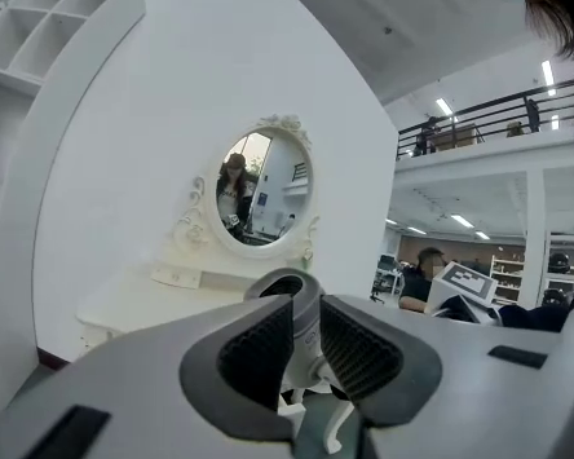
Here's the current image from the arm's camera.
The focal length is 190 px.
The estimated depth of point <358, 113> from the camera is 108 cm.
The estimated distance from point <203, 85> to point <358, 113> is 94 cm.
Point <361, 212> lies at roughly 114 cm from the camera.
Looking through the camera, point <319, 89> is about 93 cm away.
